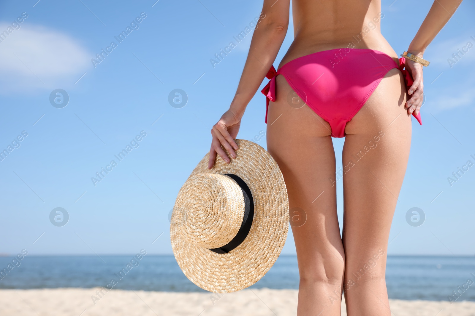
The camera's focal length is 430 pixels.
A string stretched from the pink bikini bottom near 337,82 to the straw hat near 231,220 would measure 39 centimetres.
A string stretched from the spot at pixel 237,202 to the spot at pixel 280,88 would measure 28 centimetres.
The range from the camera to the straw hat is 101 centimetres.
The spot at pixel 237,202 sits 101 centimetres from the camera.
